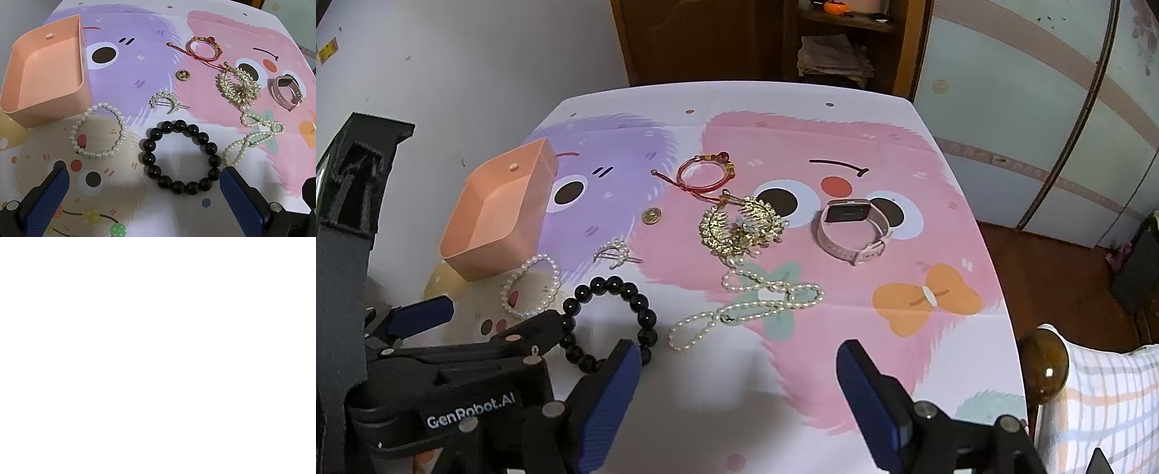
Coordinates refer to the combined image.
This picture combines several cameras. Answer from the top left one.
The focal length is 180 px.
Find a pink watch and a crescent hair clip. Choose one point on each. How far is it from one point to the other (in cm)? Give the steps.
Pink watch: at (286, 92), depth ≈ 24.5 cm
Crescent hair clip: at (166, 102), depth ≈ 23.4 cm
Gap across the image ≈ 23.0 cm
Depth gap = 24.5 - 23.4 = 1.1 cm
Total distance = sqrt(gap across the image^2 + depth gap^2) = sqrt(23.0^2 + 1.1^2) = 23.0 cm
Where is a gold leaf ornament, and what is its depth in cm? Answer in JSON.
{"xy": [239, 86], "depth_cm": 24.7}
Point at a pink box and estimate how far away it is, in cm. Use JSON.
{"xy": [47, 77], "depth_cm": 25.7}
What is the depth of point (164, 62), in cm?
26.8
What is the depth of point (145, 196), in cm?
18.0
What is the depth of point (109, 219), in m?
0.168
